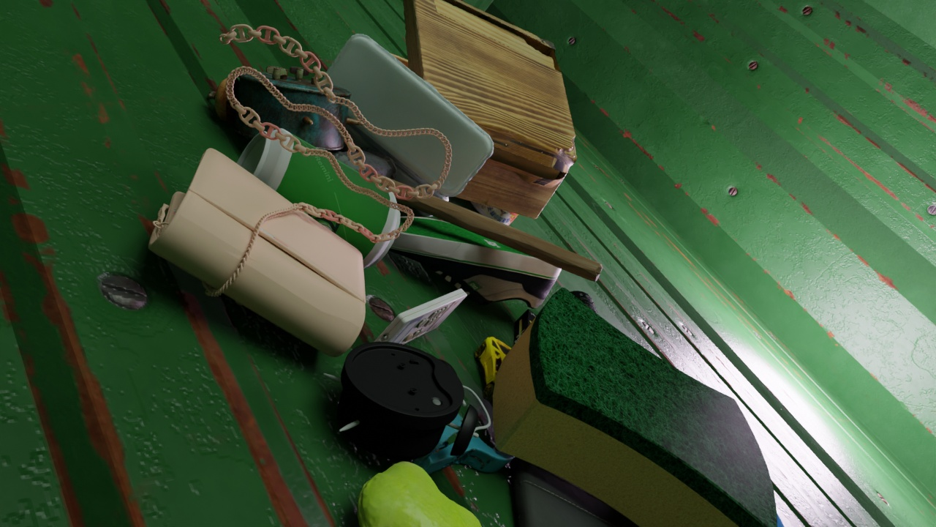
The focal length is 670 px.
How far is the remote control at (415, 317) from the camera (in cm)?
61.5
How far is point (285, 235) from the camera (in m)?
0.42
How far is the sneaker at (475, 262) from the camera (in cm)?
77.2
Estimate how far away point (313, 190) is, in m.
0.56
